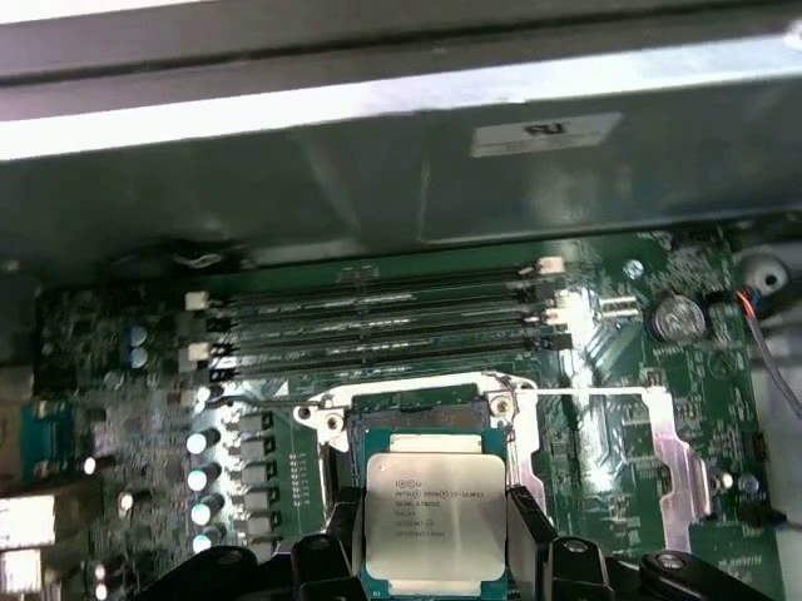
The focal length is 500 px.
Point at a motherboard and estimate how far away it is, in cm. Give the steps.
Position in the image: (198, 382)
Endpoints: (76, 440), (755, 413)
Size in pixels = √((755 - 76)² + (440 - 413)²) = 680 px
True size ≈ 28.9 cm
Depth = focal length · true size / size in pixels = 500 · 28.9 / 680 = 21.2 cm
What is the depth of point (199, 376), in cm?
19.7
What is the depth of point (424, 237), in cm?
19.9
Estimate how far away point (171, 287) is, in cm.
21.6
